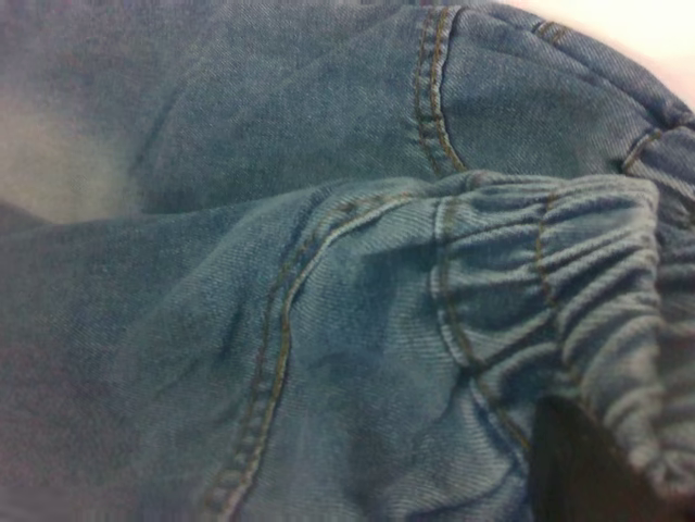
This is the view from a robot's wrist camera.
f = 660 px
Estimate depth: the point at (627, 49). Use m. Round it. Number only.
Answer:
0.23
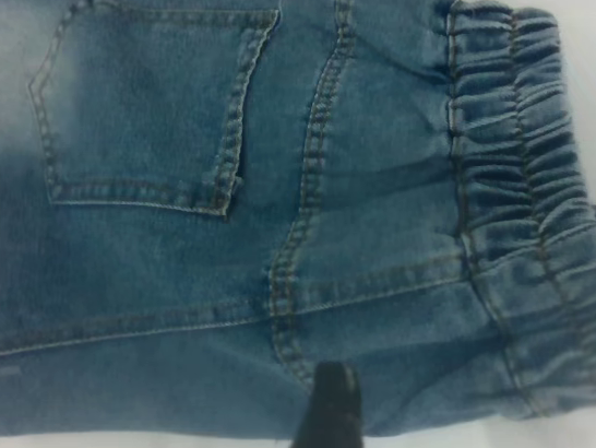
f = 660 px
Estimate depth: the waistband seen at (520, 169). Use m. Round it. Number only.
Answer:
0.24
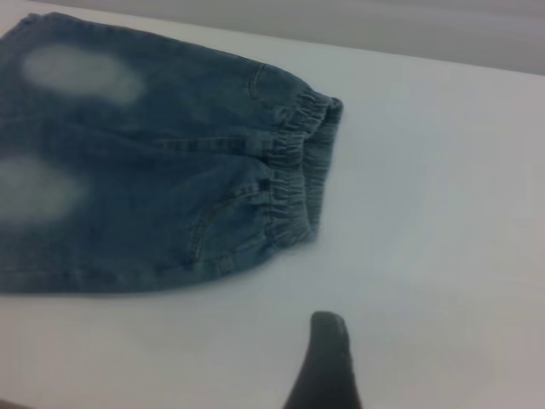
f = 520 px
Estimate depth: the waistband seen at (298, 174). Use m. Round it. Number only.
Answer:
0.55
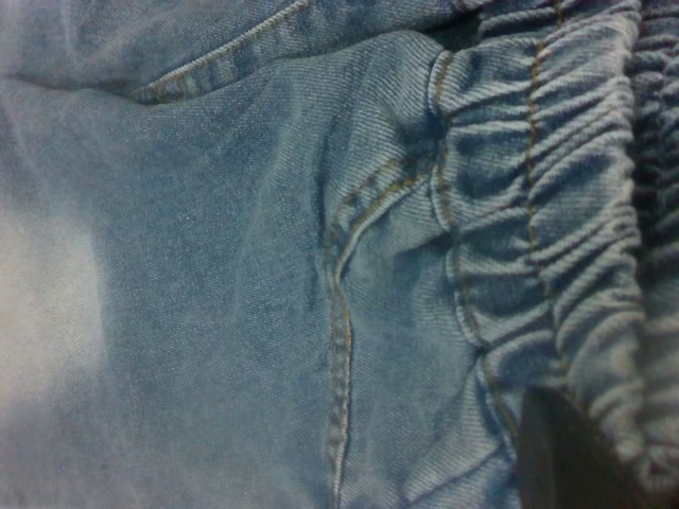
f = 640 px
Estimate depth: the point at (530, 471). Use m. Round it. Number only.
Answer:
0.11
